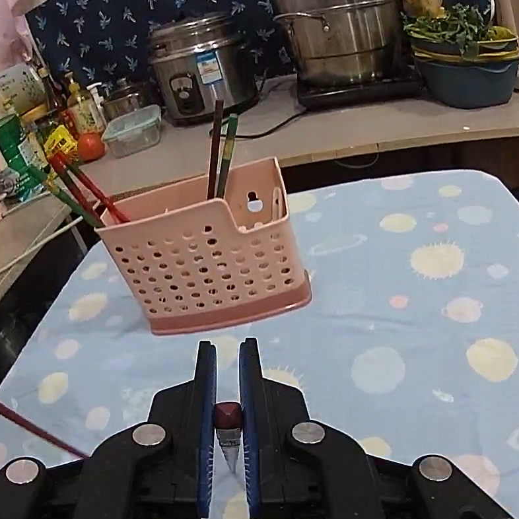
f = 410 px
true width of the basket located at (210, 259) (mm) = 178
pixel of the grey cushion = grey cushion not found
